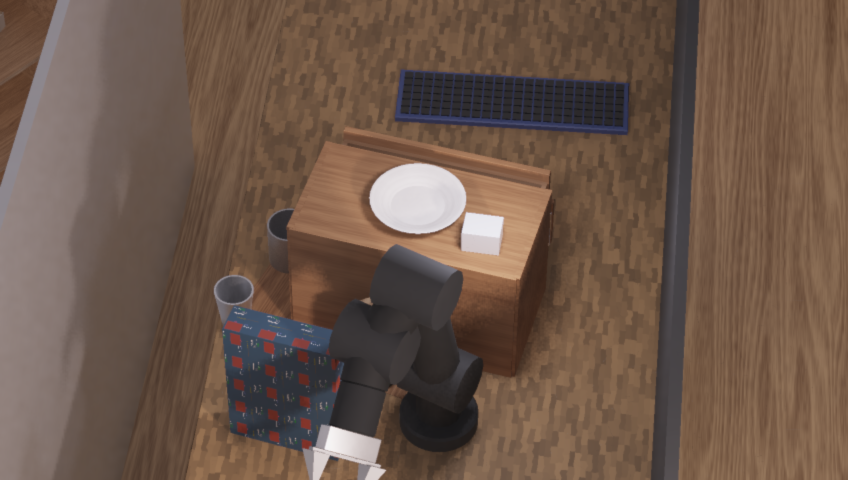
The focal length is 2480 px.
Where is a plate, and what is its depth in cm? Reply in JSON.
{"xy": [417, 198], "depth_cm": 414.4}
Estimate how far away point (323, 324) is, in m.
4.254
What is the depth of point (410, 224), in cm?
410.3
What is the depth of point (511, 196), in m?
4.154
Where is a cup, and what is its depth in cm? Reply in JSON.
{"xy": [233, 294], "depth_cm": 427.5}
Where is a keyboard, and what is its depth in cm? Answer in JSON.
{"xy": [513, 102], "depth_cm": 464.5}
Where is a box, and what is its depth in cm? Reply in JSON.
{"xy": [482, 233], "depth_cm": 403.6}
